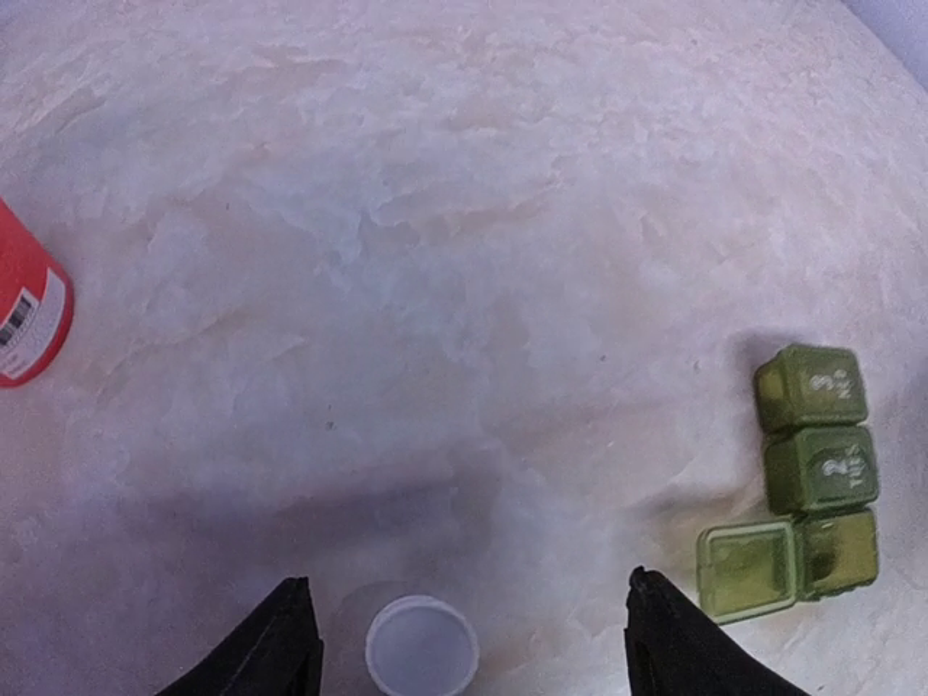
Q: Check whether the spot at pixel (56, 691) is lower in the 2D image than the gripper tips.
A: Yes.
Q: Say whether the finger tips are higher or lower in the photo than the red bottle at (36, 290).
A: In the photo, the finger tips appear lower than the red bottle at (36, 290).
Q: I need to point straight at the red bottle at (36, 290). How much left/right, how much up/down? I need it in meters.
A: Roughly 0.137 meters to the left and 0.050 meters up.
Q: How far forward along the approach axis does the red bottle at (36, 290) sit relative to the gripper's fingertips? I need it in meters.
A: The red bottle at (36, 290): 0.056 meters.
